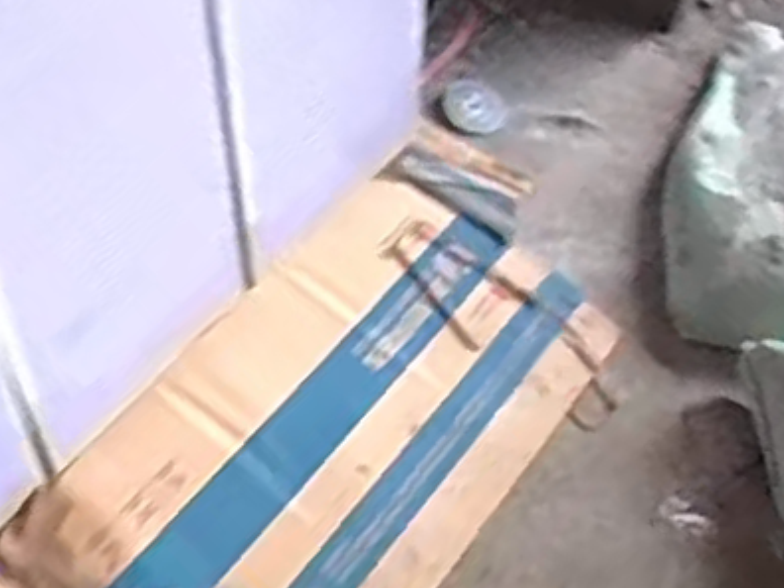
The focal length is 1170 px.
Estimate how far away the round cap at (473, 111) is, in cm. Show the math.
Edges: (437, 107), (508, 107)
Real size ≈ 11.9 cm
Size in pixels = 508 − 437 = 71 px
Depth = focal length × real size / size in pixels = 1170 × 11.9 / 71 = 196.1 cm
